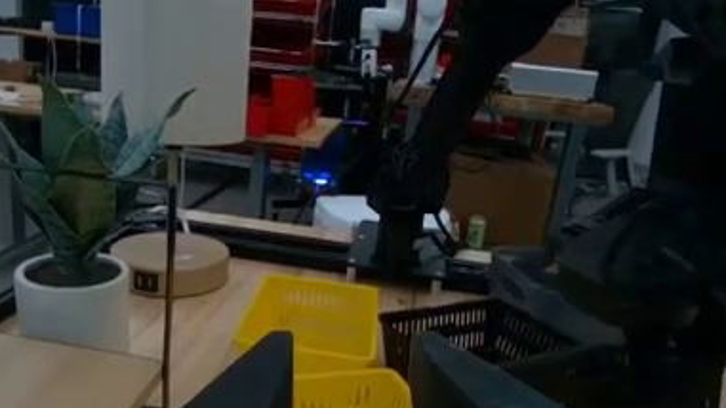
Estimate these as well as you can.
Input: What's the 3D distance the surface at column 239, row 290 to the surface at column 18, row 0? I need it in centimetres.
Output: 449.7 centimetres
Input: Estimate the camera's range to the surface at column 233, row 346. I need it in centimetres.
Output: 59.5 centimetres
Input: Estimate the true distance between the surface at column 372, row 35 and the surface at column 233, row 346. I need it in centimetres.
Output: 212.5 centimetres
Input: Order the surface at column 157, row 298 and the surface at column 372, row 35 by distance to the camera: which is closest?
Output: The surface at column 157, row 298
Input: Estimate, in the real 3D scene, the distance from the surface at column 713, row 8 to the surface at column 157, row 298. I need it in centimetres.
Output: 58.2 centimetres
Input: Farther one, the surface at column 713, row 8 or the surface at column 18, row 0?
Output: The surface at column 18, row 0
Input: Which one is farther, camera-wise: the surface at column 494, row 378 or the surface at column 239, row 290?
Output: The surface at column 239, row 290
